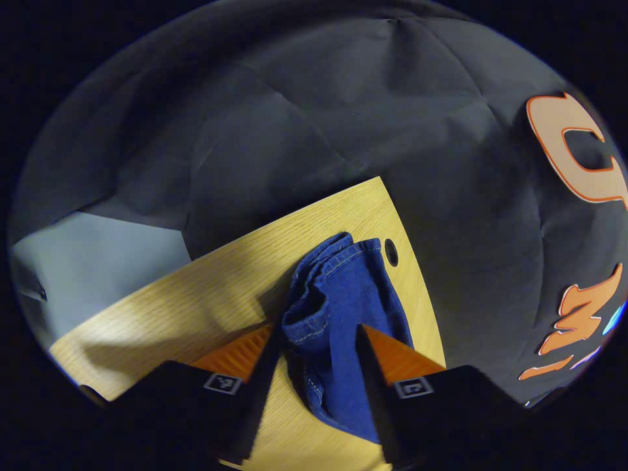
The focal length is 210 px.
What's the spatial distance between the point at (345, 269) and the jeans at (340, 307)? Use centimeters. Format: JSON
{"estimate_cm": 4.2}
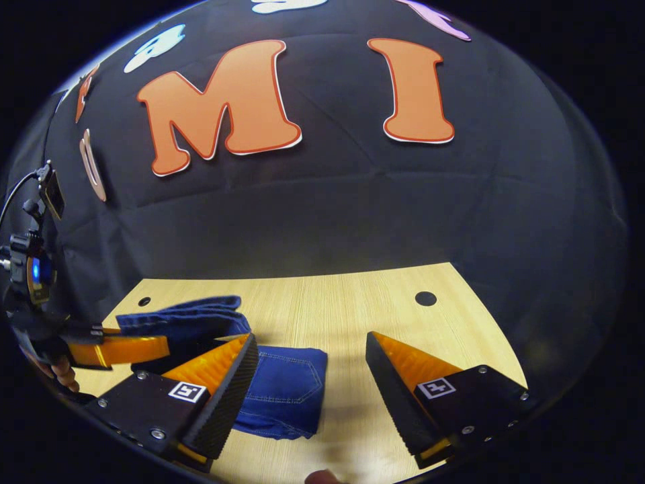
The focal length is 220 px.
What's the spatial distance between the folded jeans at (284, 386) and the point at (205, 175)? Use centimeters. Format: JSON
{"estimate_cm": 50.5}
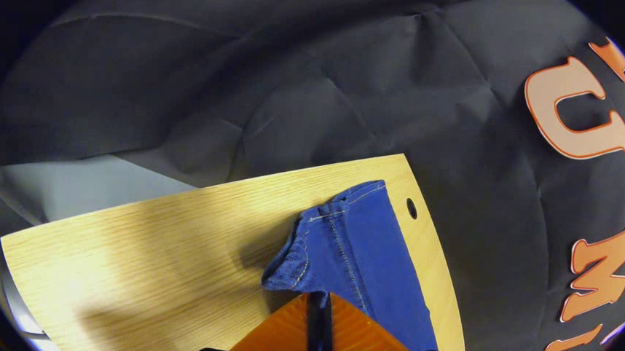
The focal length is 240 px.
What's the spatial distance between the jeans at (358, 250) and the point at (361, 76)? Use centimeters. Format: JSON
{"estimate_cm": 55.3}
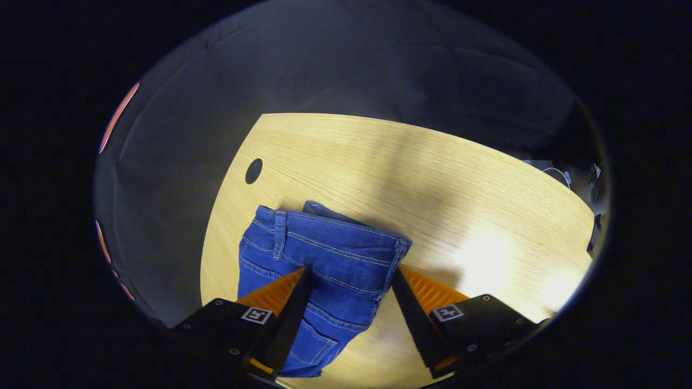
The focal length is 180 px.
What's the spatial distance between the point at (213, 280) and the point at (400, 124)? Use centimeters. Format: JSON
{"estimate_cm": 57.5}
